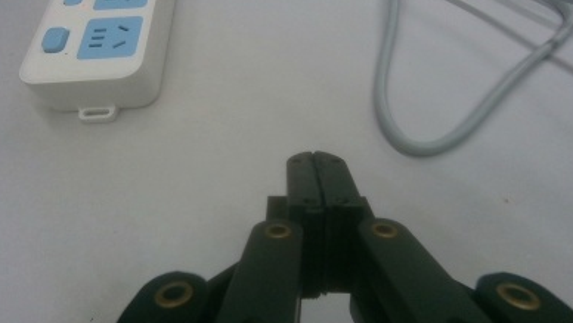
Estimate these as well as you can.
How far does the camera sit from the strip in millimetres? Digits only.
186
